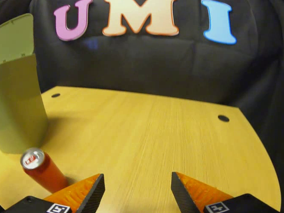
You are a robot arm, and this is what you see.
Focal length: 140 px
Work out which of the wooden table near (155,137) and the red pop can near (42,169) is closer to the camera. Reply in plain English.
Looks like the red pop can.
Is it point (95,35) or point (235,48) that's closer to the camera? Reply in plain English.
Point (235,48) is closest.
Distance of point (48,63) from the lens? Reply in plain English.
The camera is 0.679 m from point (48,63).
what depth is point (124,149) at
Reply in plain English.
Approximately 0.334 m.
how far away is point (91,41) from the camera in this shot
Reply in plain English.
Point (91,41) sits about 0.595 m away.
Need depth of point (112,161) from the camera. Reply in plain English.
Around 0.295 m.
